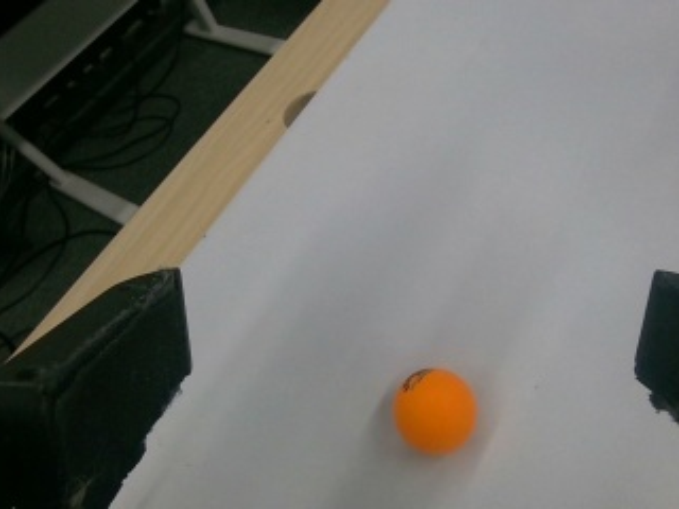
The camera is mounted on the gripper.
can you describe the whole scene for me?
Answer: an orange ball with a dark marking sits on a white surface that covers most of a light wooden table. dark gripper fingers show at the left and right edges. past the table there's a dark floor with loose cables and some pale metal legs.
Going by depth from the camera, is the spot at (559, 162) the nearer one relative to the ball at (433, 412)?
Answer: No.
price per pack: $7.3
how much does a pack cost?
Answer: a pack costs $7.3.
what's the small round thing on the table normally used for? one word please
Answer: playing
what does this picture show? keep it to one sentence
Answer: it shows an orange ball on a white-covered wooden table, with a dark gripper finger on either side.
